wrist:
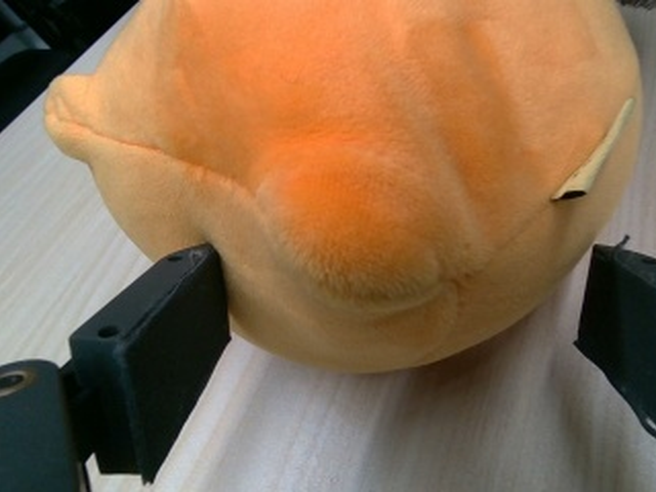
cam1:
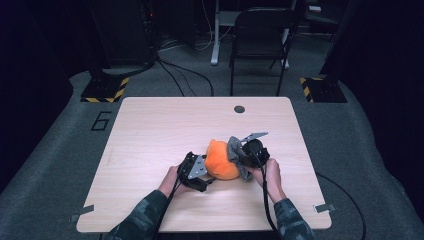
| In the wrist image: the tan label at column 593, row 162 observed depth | 7.3 cm |
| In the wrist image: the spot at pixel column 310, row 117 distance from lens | 7.4 cm |
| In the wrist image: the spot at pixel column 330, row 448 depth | 12.5 cm |
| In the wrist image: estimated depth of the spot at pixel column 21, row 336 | 21.2 cm |
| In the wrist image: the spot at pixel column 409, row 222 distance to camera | 6.9 cm |
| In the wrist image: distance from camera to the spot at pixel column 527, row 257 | 7.5 cm |
